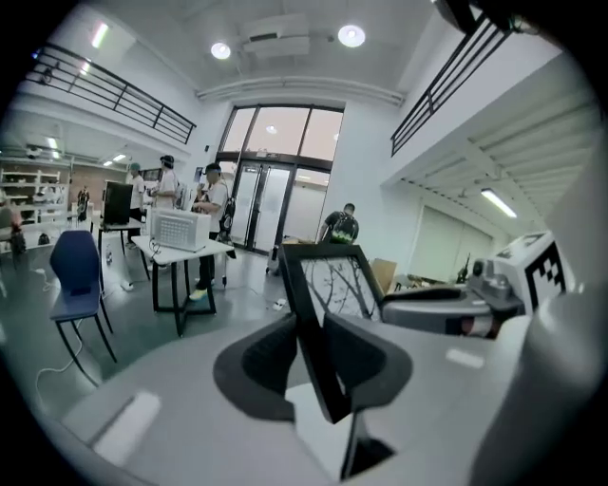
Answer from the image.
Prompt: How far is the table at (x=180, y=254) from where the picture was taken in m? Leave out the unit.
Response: 0.81

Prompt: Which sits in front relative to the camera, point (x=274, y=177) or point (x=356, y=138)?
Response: point (x=356, y=138)

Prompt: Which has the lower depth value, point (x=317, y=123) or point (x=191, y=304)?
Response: point (x=191, y=304)

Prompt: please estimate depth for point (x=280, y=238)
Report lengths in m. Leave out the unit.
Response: 3.80

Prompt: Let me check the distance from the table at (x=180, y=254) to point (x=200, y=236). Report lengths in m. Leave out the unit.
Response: 0.21

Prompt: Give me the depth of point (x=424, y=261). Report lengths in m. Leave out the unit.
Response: 3.10

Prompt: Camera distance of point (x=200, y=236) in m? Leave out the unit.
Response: 0.96

